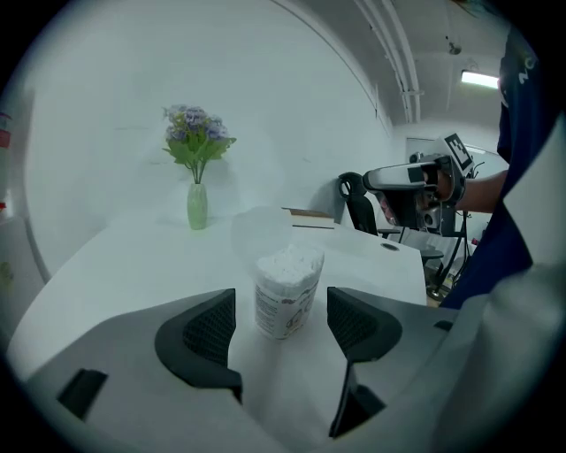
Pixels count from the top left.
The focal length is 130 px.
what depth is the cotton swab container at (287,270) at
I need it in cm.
Roughly 10.1 cm.

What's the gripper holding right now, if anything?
It isn't clearly holding anything; the jaws are open around a clear tub with white contents.

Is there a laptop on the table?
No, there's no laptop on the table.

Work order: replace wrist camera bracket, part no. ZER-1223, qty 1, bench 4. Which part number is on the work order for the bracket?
ZER-1223

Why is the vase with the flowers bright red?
The vase isn't red, it's pale green.

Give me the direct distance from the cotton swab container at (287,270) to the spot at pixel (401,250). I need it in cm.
Roughly 48.8 cm.

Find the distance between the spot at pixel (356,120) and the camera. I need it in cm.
Roughly 100.0 cm.

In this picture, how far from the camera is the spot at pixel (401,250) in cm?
Roughly 36.9 cm.

